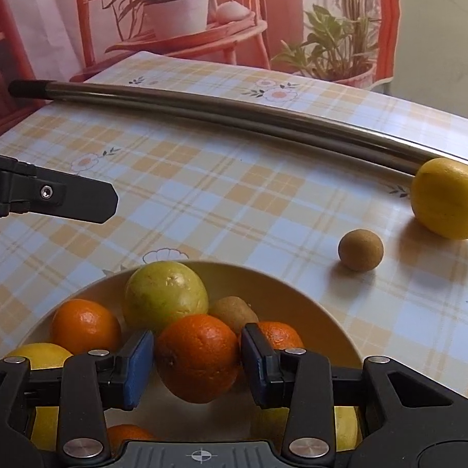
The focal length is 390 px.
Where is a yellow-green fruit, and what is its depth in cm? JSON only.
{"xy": [161, 293], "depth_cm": 19.1}
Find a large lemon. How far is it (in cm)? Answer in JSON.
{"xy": [452, 202], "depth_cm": 20.7}
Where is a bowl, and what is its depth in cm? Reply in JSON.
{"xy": [167, 416], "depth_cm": 18.7}
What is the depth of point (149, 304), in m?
0.191
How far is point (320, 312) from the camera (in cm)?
18.6
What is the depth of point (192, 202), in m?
0.304
